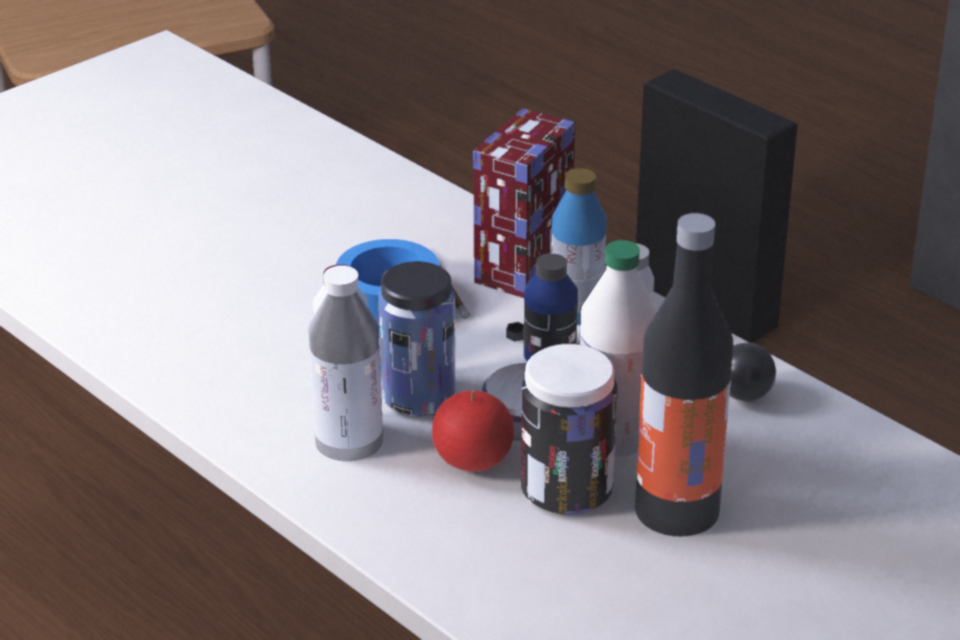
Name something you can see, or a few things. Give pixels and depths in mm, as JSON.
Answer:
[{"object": "bottle", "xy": [345, 371], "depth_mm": 1815}]

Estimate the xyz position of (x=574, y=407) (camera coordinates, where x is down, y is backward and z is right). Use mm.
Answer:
(75, -1740, 81)

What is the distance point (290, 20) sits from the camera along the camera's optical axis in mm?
4406

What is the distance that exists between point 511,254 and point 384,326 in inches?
9.37

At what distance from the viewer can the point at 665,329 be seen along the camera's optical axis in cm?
168.2

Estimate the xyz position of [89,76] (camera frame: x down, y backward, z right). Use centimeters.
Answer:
(-30.2, -251.1, -48.5)

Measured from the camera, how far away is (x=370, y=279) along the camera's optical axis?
6.913 ft

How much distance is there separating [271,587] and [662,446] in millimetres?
1269

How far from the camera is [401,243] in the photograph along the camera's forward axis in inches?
82.52

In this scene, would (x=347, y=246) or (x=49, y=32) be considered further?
(x=49, y=32)

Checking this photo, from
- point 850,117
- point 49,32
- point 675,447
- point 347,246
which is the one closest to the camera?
point 675,447

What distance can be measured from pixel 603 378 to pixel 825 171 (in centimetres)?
220.6

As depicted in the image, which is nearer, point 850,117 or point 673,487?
point 673,487

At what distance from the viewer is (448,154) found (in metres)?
3.917

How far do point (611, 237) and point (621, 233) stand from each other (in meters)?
0.023

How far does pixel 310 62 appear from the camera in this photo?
4.240 m

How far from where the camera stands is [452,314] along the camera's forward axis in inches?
74.21

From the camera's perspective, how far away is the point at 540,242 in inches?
82.21
